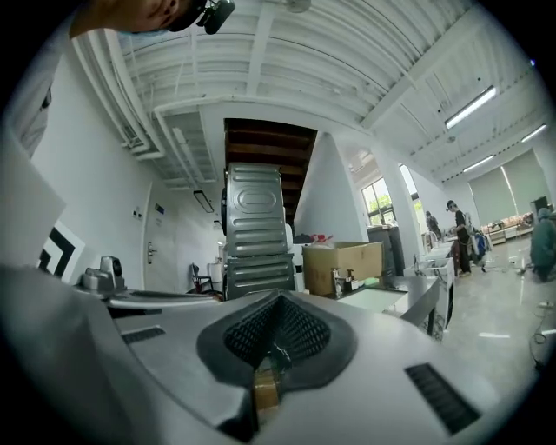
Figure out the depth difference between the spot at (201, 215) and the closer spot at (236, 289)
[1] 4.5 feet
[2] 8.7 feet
[2]
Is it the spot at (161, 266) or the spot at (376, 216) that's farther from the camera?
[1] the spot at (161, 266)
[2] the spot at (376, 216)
[2]
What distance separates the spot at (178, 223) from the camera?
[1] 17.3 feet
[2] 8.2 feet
[2]
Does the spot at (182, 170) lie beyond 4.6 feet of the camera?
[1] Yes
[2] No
[1]
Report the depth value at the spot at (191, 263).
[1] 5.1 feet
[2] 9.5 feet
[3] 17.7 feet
[2]
